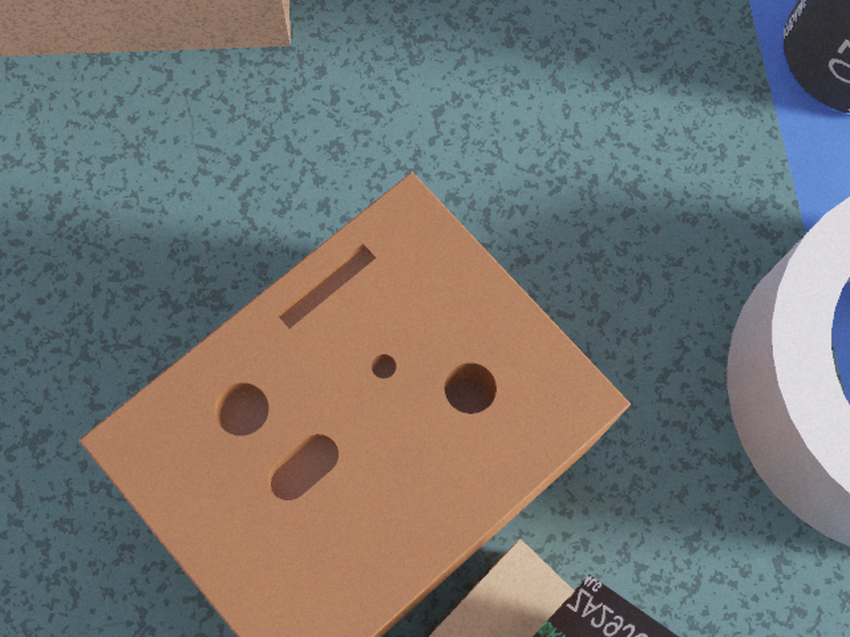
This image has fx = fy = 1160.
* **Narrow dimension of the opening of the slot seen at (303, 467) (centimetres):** 1.1 cm
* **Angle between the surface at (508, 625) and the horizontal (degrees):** 0 degrees
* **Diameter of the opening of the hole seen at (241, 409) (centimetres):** 1.4 cm
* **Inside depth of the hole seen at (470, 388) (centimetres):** 2.1 cm
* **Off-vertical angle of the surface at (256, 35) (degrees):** 0 degrees
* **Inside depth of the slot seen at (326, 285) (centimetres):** 0.4 cm
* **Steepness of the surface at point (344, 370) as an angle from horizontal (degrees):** 0 degrees
